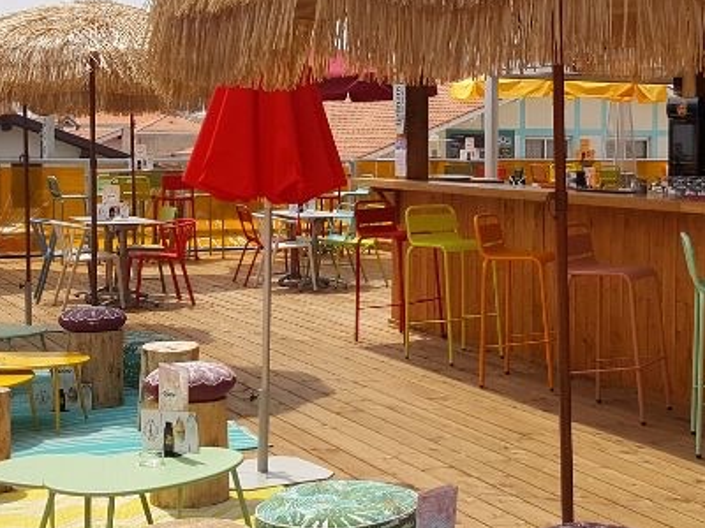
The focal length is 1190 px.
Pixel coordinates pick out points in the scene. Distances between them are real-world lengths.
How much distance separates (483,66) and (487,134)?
27.0ft

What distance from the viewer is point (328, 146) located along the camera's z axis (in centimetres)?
489

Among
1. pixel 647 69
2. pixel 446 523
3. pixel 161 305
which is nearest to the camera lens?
pixel 446 523

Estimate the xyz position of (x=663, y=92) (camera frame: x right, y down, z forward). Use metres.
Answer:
(4.58, -2.54, 17.60)

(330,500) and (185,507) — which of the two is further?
(185,507)

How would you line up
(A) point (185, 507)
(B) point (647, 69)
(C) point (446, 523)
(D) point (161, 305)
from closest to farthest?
(C) point (446, 523) → (B) point (647, 69) → (A) point (185, 507) → (D) point (161, 305)

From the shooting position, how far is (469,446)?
5.50 meters

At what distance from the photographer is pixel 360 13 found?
260 centimetres

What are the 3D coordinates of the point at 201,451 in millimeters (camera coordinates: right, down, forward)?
(-512, 634, 4065)

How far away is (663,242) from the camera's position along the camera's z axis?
6435 millimetres

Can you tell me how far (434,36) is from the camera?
2.64 m

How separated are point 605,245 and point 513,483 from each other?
7.72ft

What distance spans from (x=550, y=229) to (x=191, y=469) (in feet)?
13.4

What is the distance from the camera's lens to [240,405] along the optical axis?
645cm

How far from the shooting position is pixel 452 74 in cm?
275

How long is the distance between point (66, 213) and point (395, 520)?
37.8 feet

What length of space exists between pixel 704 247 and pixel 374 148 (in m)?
21.7

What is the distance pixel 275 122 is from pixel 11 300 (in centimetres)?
614

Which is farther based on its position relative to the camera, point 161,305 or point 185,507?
point 161,305

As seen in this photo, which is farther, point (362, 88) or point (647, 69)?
point (362, 88)

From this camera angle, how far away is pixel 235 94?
15.6 feet

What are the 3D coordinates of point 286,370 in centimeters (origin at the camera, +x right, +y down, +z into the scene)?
(-41, 65, 731)

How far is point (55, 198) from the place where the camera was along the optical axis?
1246cm
